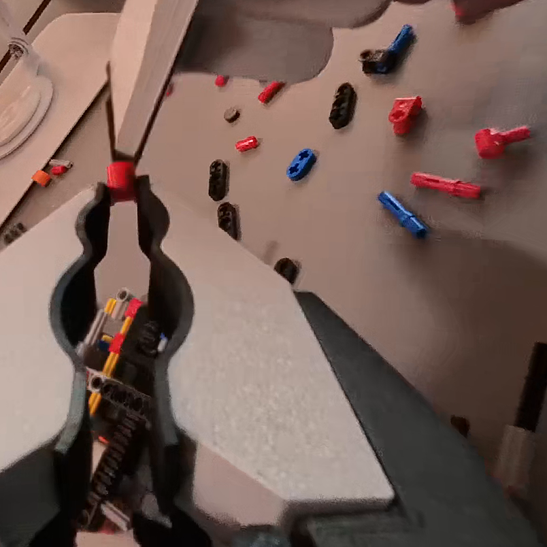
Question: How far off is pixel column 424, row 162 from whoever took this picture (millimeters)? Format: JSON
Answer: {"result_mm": 231}

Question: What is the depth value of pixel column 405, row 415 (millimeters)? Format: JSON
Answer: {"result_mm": 82}

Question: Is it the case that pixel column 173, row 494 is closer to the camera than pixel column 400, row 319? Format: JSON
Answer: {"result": true}

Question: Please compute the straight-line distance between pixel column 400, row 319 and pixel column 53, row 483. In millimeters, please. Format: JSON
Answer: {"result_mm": 155}

